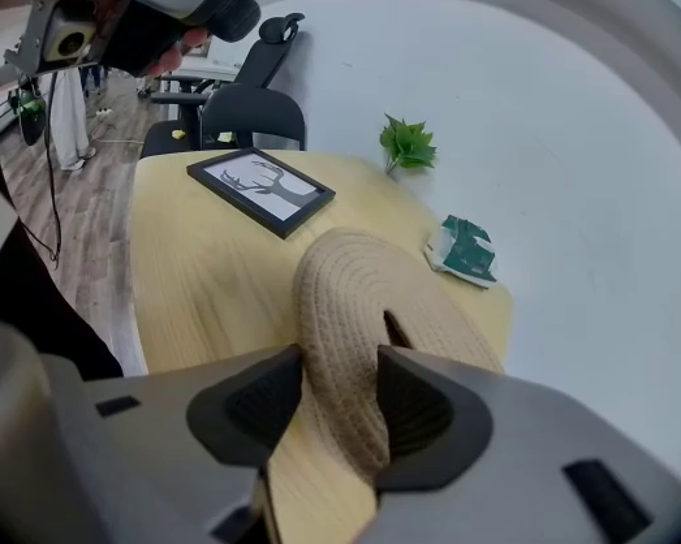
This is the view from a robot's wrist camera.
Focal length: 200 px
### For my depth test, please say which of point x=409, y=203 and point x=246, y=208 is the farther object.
That would be point x=409, y=203.

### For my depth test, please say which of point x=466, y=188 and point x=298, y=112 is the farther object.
That would be point x=298, y=112.

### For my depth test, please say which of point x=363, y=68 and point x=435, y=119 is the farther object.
That would be point x=363, y=68.

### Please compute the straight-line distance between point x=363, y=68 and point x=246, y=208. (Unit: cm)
Approximately 69.9 cm.

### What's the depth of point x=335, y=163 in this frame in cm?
Its depth is about 47.0 cm.

